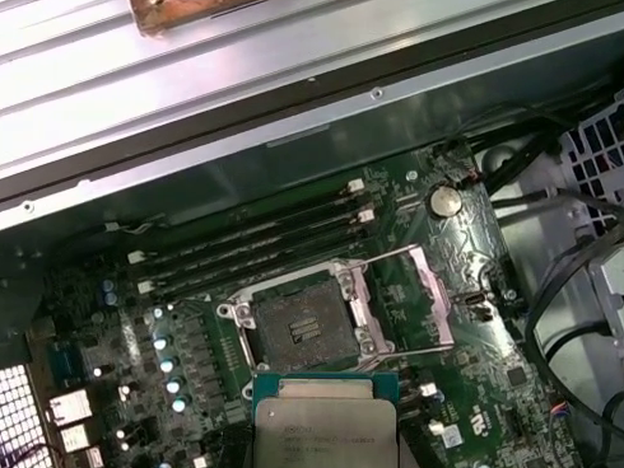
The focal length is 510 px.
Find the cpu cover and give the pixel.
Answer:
[437,298]

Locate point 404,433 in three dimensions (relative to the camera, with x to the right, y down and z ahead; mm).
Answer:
(27, 58, 147)

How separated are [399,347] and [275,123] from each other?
194 millimetres

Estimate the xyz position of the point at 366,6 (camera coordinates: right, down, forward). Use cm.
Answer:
(3.8, -16.1, 36.4)

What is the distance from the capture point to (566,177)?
0.357m

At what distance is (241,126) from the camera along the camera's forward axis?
0.192 m

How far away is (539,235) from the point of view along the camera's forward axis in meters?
0.351

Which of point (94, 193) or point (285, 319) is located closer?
point (94, 193)

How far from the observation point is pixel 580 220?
347 millimetres

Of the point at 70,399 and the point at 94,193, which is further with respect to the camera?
the point at 70,399

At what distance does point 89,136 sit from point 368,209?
0.199m

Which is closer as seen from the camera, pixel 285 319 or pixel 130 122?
pixel 285 319

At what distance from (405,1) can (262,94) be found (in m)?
0.221

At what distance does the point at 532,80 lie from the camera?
0.251 meters

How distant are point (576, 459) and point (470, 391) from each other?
80 mm

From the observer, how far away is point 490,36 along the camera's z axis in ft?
0.633

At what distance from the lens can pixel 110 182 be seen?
0.188m

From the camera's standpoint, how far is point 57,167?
0.612 ft
